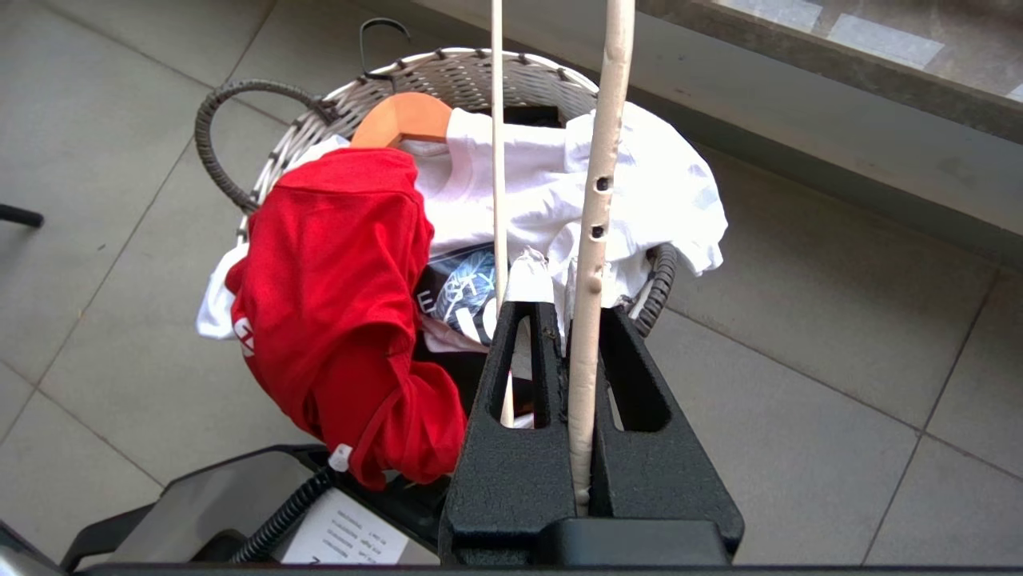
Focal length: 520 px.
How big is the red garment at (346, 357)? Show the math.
Actual size ~ 26.5 cm
Edge pixels: (313, 162), (368, 487)
Apparent size = sqrt((368 - 313)**2 + (487 - 162)**2) = 330 px
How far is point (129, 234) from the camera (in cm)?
90.7
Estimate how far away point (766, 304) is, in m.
0.686
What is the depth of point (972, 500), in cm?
60.5
